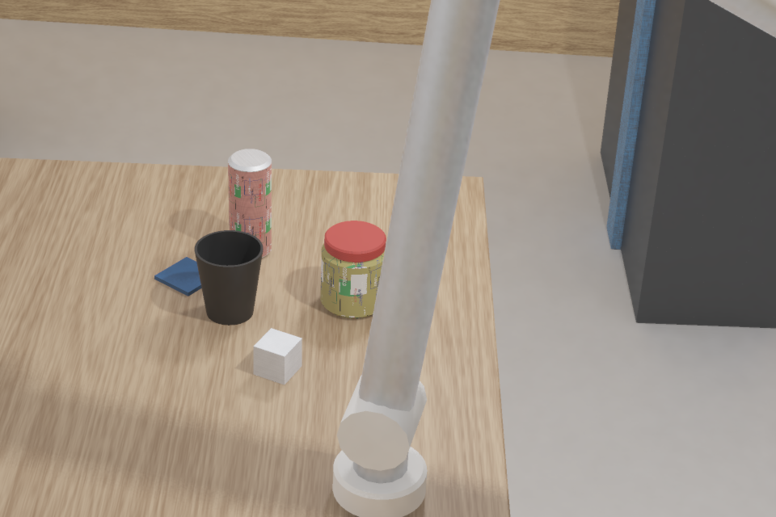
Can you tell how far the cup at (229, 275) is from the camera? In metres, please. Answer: I'd say 1.81m.
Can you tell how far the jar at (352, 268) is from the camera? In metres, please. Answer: I'd say 1.84m.
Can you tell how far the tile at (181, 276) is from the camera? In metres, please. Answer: I'd say 1.93m.
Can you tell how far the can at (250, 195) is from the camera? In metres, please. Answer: I'd say 1.92m.
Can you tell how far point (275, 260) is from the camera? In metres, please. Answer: I'd say 1.98m.
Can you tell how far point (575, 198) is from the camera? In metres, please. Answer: I'd say 3.71m.
